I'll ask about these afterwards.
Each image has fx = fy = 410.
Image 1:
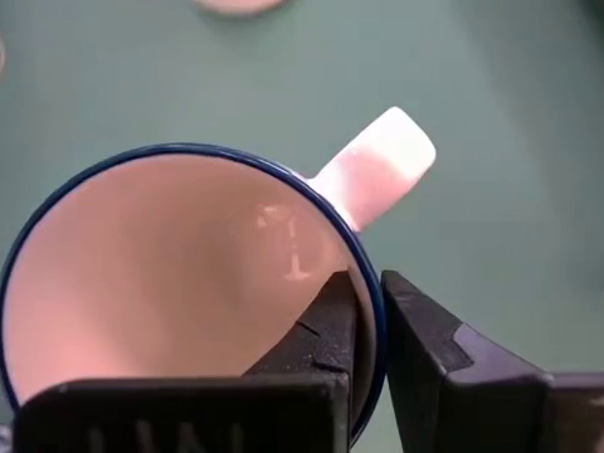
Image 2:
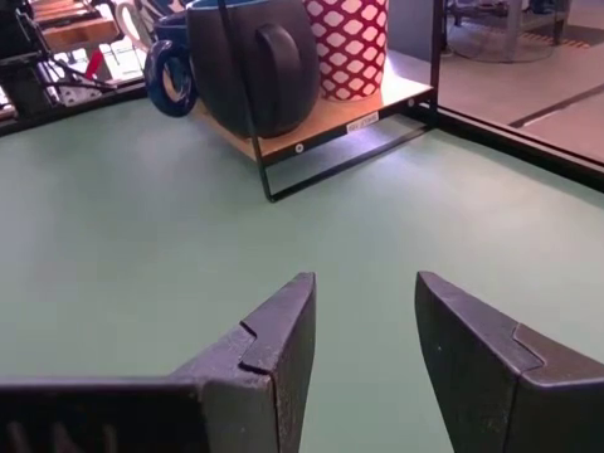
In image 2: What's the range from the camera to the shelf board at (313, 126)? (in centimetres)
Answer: About 34.9cm.
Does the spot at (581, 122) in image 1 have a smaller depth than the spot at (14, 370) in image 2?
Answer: Yes.
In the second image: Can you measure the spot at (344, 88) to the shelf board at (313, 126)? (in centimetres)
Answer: About 5.5cm.
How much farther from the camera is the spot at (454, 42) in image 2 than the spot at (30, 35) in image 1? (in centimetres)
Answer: 246.6cm.
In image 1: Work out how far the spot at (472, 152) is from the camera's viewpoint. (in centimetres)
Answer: About 23.0cm.
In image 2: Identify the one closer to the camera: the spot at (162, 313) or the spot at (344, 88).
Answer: The spot at (162, 313).
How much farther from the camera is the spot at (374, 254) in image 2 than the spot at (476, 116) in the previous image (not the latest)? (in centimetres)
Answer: 4.6cm.
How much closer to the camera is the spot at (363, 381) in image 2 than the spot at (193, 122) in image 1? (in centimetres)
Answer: 7.2cm.
